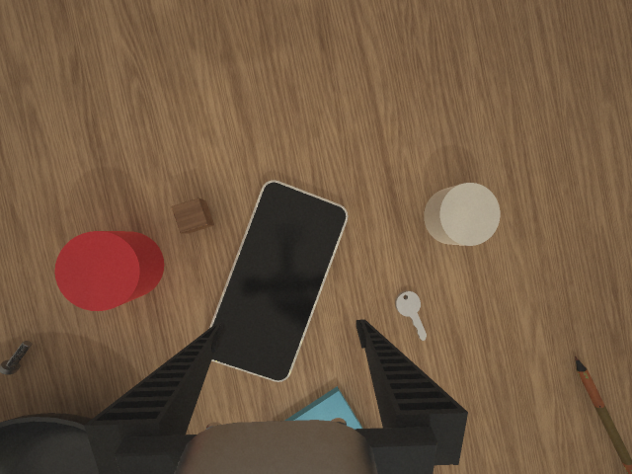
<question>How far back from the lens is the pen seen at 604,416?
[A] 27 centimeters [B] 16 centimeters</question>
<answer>A</answer>
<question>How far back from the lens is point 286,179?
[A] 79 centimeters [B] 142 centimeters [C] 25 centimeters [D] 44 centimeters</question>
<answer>C</answer>
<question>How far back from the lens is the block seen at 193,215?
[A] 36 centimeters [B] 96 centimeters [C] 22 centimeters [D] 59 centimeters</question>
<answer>C</answer>
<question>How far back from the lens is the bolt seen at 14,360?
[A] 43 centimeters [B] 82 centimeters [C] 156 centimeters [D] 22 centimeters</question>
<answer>D</answer>
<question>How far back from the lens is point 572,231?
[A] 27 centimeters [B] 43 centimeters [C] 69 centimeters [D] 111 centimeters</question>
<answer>A</answer>
